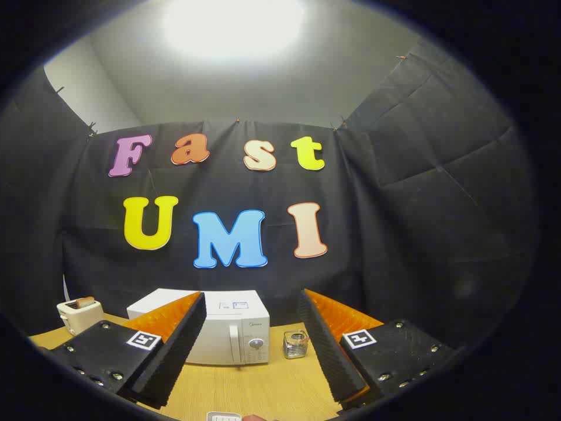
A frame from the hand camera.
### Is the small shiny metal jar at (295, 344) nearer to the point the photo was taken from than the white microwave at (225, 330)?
no

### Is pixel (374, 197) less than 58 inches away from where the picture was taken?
yes

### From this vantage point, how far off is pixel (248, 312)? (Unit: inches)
The camera is separated from pixel (248, 312) by 16.7 inches.

